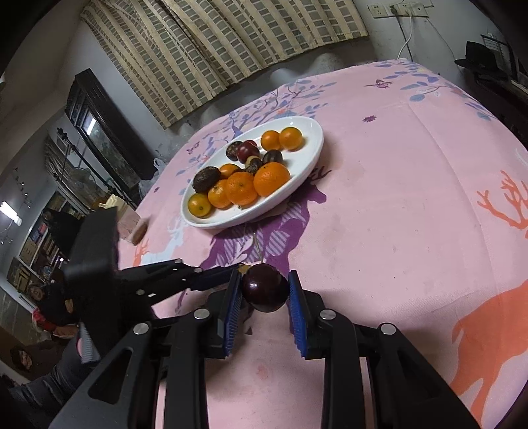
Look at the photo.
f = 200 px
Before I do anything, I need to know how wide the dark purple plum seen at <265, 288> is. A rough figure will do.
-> 1 in.
